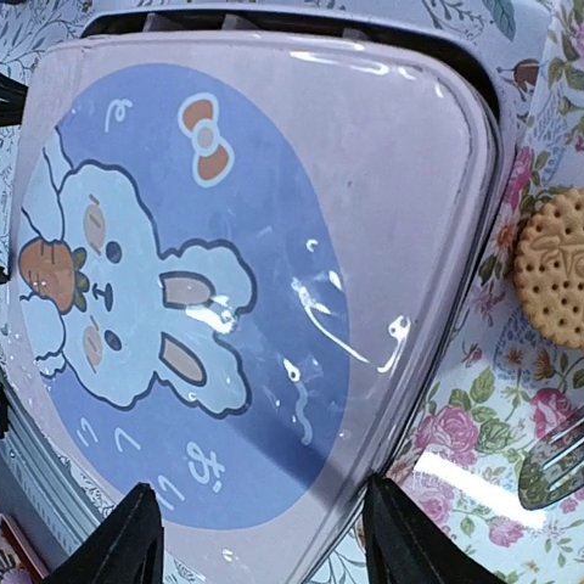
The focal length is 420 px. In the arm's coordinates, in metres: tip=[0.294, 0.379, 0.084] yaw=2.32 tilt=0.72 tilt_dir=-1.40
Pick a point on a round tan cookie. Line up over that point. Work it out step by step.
Round tan cookie: pixel (580, 248)
Going straight down, the gripper lands at: (284, 484)
Gap right in the picture ≈ 0.072 m
Gap up in the picture ≈ 0.061 m
Picture right, in the arm's axes = (cos(yaw), sin(yaw)) = (cos(2.32), sin(2.32)) = (-0.681, 0.732)
Picture up, in the arm's axes = (-sin(yaw), cos(yaw)) = (-0.732, -0.681)
Move = gap right × picture right + gap up × picture up = 0.072 × (-0.681, 0.732) + 0.061 × (-0.732, -0.681) = (-0.094, 0.011) m
New position = tip + move = (0.294, 0.379) + (-0.094, 0.011) = (0.200, 0.390) m
Length of the move = √((-0.094)² + 0.011²) = 0.095 m
Lined up before moving (within 0.02 m)? 0.095 ≥ 0.02, so no
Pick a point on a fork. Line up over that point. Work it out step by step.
Fork: pixel (570, 456)
Going straight down, the gripper lands at: (284, 484)
Gap right in the picture ≈ 0.073 m
Gap up in the picture ≈ 0.004 m
Picture right, in the arm's axes = (cos(yaw), sin(yaw)) = (cos(2.32), sin(2.32)) = (-0.681, 0.732)
Picture up, in the arm's axes = (-sin(yaw), cos(yaw)) = (-0.732, -0.681)
Move = gap right × picture right + gap up × picture up = 0.073 × (-0.681, 0.732) + 0.004 × (-0.732, -0.681) = (-0.053, 0.051) m
New position = tip + move = (0.294, 0.379) + (-0.053, 0.051) = (0.241, 0.430) m
Length of the move = √((-0.053)² + 0.051²) = 0.074 m
Lined up before moving (within 0.02 m)? 0.074 ≥ 0.02, so no
